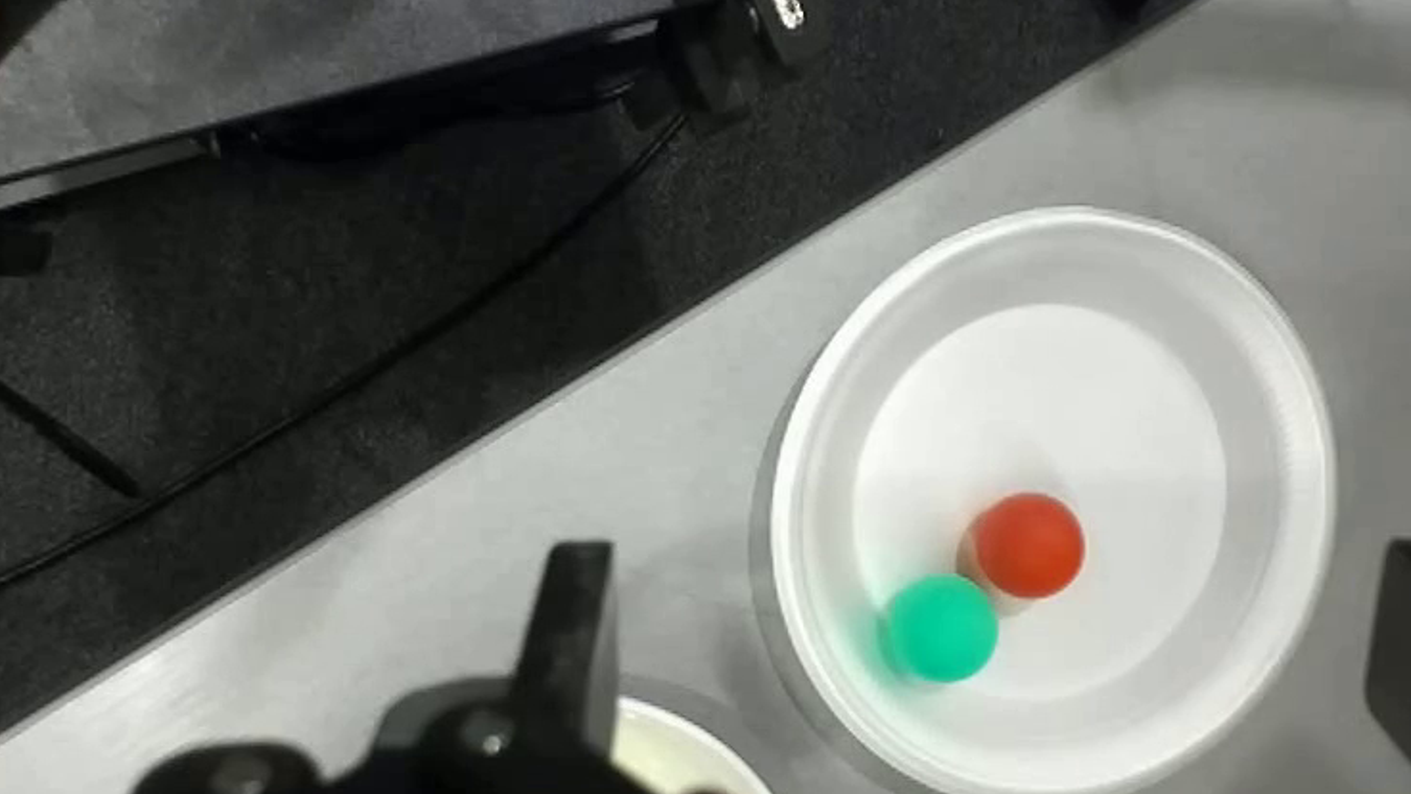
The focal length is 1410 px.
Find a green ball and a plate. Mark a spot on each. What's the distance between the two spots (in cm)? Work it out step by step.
Green ball: at (942, 630), depth ≈ 49.6 cm
Plate: at (1133, 386), depth ≈ 53.8 cm
Offset across the image ≈ 11.8 cm
Depth offset = 53.8 − 49.6 = 4.2 cm
Straight-line distance = √(offset across the image² + depth offset²) = √(11.8² + 4.2²) = 12.5 cm
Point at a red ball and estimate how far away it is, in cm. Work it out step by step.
Location: (1030, 545)
Edges: (968, 540), (1086, 551)
Apparent size = √((1086 − 968)² + (551 − 540)²) = 119 px
Real size ≈ 4.2 cm
Distance = focal length × real size / apparent size = 1410 × 4.2 / 119 = 49.8 cm
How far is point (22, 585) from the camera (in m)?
1.230
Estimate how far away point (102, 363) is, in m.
1.224
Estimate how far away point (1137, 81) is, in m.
0.535
